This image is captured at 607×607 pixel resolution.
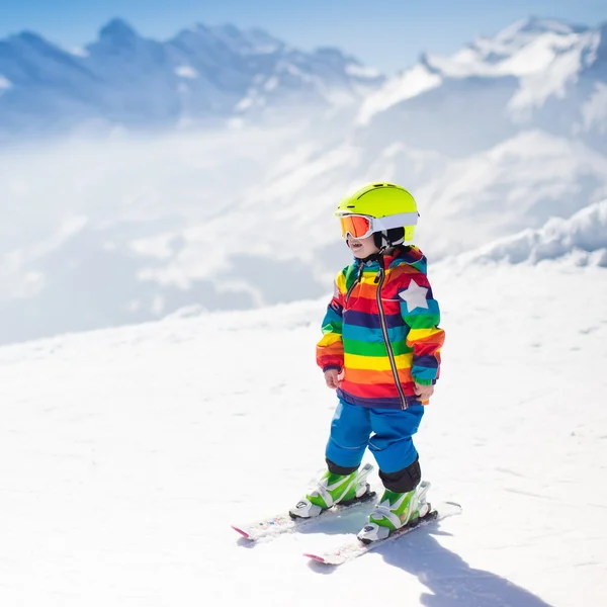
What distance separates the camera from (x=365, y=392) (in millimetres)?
3451

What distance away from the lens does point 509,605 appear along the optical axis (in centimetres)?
276

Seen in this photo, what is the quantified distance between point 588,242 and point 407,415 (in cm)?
761

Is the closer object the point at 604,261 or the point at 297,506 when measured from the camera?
the point at 297,506

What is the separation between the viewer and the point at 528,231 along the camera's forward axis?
10.6m

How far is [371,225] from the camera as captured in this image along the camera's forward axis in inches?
133

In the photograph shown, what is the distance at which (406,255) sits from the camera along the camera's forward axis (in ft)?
11.1

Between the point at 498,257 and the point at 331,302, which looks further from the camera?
the point at 498,257

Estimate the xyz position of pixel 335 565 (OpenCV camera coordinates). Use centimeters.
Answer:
(16, 129, 313)

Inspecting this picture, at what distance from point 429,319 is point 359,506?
54.3 inches

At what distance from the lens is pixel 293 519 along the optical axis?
12.1 feet

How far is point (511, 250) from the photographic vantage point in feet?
33.9

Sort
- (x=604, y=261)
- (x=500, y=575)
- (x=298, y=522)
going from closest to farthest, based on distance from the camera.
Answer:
1. (x=500, y=575)
2. (x=298, y=522)
3. (x=604, y=261)

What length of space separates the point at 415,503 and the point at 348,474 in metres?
0.43

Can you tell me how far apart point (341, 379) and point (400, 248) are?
818 millimetres

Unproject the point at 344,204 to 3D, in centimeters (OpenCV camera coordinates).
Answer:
(22, -53, 341)

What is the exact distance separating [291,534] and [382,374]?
105 cm

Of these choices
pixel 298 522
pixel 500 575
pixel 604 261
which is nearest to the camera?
pixel 500 575

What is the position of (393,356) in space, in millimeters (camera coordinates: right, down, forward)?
(471, 279, 3342)

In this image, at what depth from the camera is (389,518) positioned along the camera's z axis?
344 centimetres

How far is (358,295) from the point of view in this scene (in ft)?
11.3

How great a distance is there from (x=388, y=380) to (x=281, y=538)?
1057mm

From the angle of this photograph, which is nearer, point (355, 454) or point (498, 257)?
point (355, 454)
